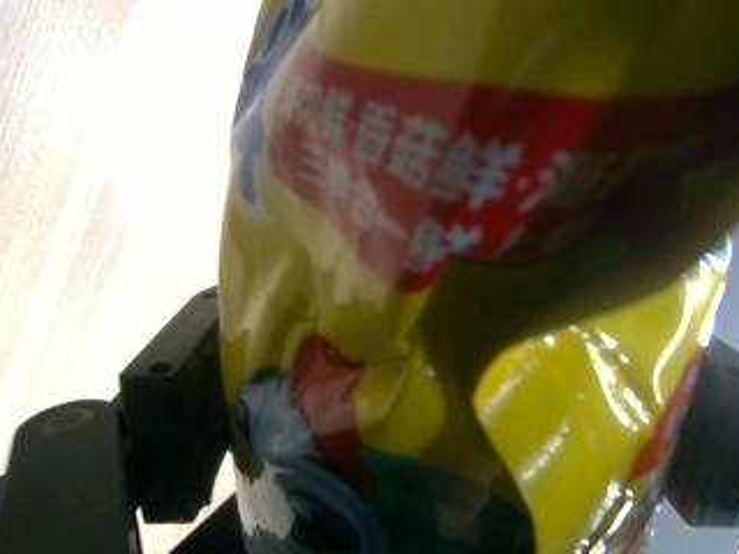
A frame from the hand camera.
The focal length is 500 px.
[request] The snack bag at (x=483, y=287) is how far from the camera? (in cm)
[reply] Roughly 5.1 centimetres.
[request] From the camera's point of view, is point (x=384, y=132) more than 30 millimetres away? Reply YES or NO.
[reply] YES
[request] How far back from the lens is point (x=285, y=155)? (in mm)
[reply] Around 58 millimetres.
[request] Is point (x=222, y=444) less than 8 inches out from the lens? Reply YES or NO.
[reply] YES
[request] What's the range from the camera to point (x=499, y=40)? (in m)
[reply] The depth is 0.042 metres.
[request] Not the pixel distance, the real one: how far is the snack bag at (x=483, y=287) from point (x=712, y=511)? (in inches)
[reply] Looks like 2.3 inches.
